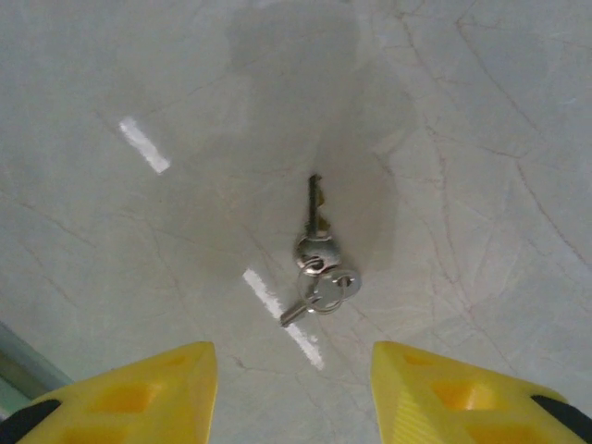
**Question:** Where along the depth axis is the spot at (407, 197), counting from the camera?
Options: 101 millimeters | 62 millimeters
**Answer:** 101 millimeters

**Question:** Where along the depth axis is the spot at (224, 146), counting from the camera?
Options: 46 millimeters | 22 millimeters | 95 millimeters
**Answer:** 95 millimeters

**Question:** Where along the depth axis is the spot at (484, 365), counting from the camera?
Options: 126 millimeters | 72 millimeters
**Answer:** 126 millimeters

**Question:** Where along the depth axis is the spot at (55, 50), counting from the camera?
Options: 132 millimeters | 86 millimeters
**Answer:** 86 millimeters

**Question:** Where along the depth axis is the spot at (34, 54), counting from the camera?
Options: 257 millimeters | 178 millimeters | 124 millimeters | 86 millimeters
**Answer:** 86 millimeters

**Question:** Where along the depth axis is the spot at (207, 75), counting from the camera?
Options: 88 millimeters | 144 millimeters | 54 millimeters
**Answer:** 88 millimeters

